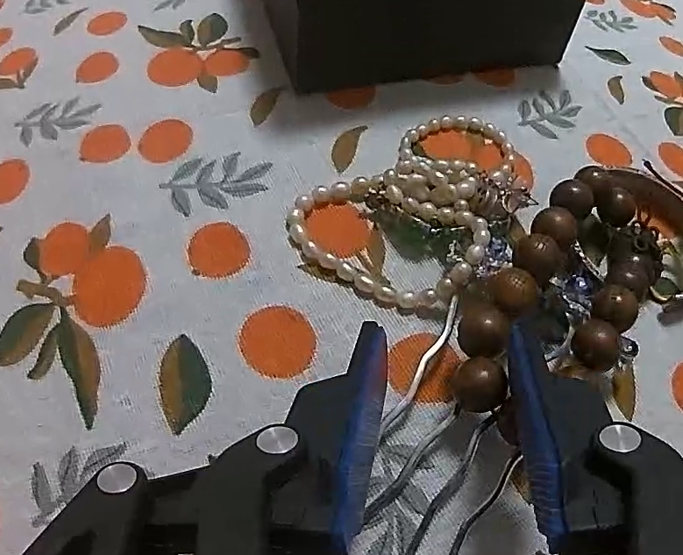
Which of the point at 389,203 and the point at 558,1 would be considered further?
the point at 558,1

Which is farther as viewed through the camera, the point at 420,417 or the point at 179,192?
the point at 179,192

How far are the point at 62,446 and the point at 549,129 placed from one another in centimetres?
20.6

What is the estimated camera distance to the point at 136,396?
137 mm

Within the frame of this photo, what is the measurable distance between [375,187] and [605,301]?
81 millimetres

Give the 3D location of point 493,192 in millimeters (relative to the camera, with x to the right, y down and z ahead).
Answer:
(49, -27, 168)

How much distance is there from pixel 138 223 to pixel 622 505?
0.15 m

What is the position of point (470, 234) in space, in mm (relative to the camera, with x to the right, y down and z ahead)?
(37, -12, 153)

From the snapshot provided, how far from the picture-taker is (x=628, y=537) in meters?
0.05

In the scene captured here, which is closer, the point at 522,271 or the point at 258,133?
the point at 522,271

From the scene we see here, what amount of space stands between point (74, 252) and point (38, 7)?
0.17m

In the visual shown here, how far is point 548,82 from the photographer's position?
0.22 metres

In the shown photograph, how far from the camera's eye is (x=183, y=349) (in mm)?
146

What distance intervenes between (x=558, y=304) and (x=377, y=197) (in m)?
0.07

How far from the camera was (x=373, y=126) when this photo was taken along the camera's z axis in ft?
0.64

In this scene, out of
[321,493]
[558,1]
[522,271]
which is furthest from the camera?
[558,1]

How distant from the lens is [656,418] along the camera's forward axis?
137mm

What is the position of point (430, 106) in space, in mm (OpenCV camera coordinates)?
(34, -67, 204)

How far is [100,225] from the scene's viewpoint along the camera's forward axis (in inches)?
6.49

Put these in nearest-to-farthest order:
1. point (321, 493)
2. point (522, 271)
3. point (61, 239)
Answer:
point (321, 493) < point (522, 271) < point (61, 239)

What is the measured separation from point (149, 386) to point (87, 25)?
0.608 ft

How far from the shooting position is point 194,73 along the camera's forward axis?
206 millimetres

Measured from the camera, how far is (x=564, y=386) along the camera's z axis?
8.7 cm
